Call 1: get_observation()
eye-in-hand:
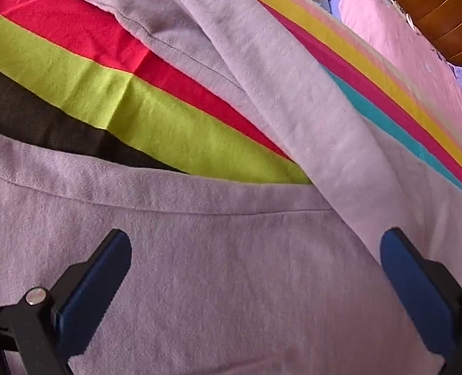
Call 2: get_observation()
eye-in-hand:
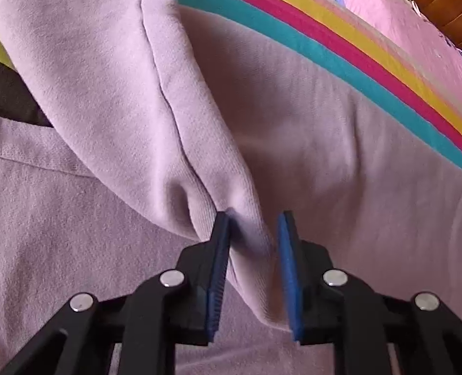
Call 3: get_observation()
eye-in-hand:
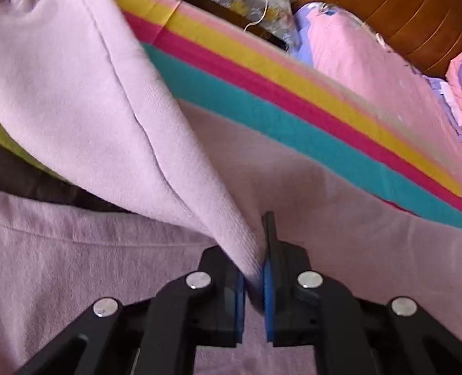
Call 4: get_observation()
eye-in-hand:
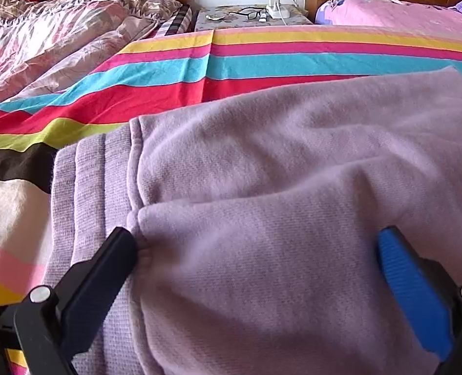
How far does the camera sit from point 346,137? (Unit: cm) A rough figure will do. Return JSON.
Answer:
{"result_cm": 14}
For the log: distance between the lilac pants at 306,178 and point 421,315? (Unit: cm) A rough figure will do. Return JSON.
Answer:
{"result_cm": 7}
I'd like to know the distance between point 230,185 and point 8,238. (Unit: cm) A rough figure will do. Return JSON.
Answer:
{"result_cm": 16}
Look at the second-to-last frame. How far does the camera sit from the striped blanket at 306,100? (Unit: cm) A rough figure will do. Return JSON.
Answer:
{"result_cm": 37}
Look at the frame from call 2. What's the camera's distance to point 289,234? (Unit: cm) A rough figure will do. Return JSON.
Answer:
{"result_cm": 10}
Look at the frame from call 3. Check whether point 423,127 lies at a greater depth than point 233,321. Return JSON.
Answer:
{"result": true}
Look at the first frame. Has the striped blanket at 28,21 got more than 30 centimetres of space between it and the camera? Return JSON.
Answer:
{"result": false}
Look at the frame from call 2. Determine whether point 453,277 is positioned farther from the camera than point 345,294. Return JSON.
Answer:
{"result": true}
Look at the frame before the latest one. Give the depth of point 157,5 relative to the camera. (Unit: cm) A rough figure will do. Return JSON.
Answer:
{"result_cm": 31}
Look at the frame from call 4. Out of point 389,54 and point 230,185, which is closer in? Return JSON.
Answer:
{"result": "point 230,185"}
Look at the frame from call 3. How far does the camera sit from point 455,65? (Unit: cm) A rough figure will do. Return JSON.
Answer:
{"result_cm": 122}
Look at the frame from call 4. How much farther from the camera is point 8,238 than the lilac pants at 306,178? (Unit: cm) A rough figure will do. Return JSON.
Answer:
{"result_cm": 4}
